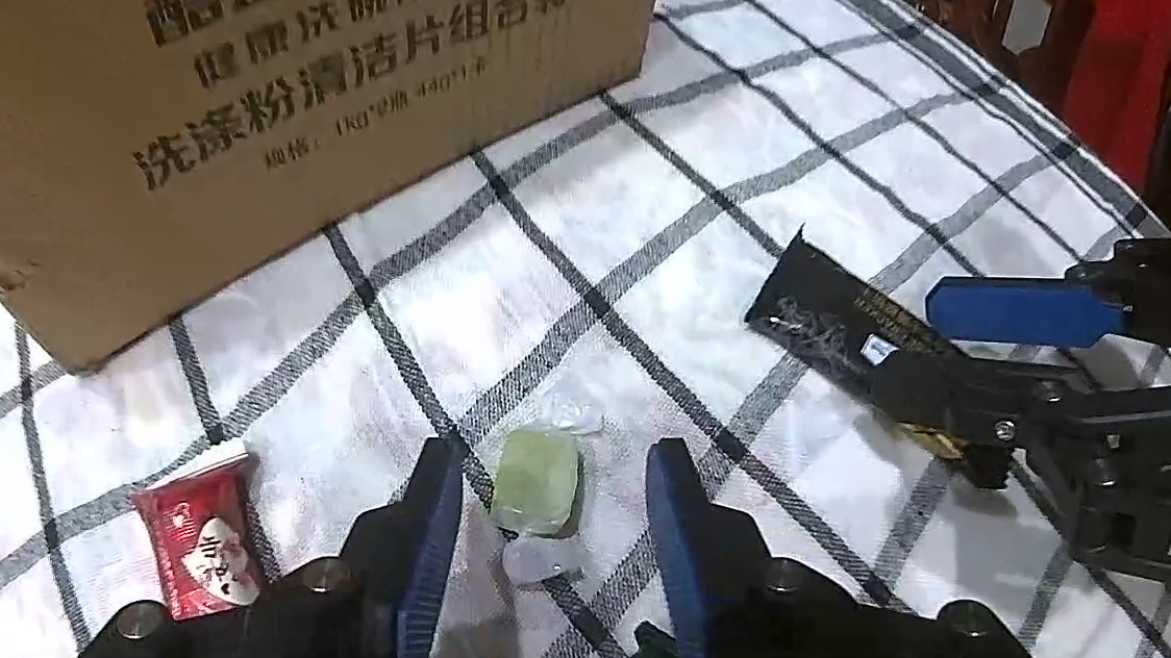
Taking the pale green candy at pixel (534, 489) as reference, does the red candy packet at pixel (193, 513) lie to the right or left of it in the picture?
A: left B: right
A
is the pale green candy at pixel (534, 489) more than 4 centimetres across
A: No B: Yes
A
